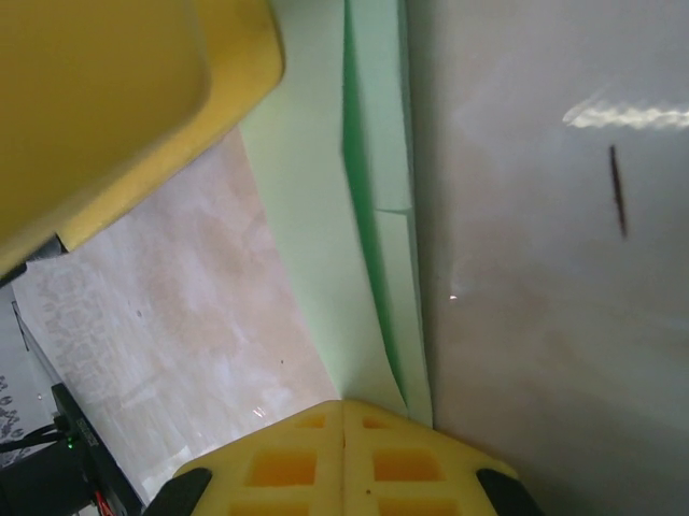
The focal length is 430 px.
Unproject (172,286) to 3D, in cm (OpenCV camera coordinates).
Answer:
(-5.9, 0.8, 14.5)

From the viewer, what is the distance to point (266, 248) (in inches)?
3.90

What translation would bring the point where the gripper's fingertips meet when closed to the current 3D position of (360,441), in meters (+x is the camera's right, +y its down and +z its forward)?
(0.002, -0.005, -0.022)

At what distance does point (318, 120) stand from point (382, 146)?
1.3cm

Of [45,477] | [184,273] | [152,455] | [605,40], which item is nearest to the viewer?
[605,40]

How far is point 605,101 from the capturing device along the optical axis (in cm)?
4.6

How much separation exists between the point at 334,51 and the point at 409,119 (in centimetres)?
1.5

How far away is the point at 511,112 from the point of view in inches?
2.10

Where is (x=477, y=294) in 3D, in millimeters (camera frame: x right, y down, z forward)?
(20, 5, 64)

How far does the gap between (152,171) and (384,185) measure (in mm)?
40

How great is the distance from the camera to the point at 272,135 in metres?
0.08

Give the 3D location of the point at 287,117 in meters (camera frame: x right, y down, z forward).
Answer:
(-0.010, -0.025, 0.073)

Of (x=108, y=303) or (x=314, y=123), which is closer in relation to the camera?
(x=314, y=123)

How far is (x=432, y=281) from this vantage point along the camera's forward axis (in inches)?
2.70

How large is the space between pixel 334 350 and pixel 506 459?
0.04 m

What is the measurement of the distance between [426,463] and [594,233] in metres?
0.04

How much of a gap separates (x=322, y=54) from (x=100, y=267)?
184 mm

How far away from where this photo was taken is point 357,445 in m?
0.07

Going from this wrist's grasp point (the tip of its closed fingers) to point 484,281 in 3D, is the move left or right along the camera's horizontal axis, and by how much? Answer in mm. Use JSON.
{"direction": "right", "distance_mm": 20}

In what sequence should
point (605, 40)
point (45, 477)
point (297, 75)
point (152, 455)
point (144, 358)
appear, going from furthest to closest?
point (45, 477) > point (152, 455) > point (144, 358) > point (297, 75) > point (605, 40)

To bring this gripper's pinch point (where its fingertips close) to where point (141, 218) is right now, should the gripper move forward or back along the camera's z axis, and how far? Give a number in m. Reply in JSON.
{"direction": "forward", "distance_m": 0.056}

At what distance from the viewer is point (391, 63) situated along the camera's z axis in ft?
0.19

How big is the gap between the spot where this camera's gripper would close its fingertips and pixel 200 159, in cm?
7.4

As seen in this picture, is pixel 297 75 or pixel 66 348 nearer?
pixel 297 75

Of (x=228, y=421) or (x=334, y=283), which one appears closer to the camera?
(x=334, y=283)

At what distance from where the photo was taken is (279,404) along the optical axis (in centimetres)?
11.5

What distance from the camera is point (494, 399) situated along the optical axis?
66 millimetres
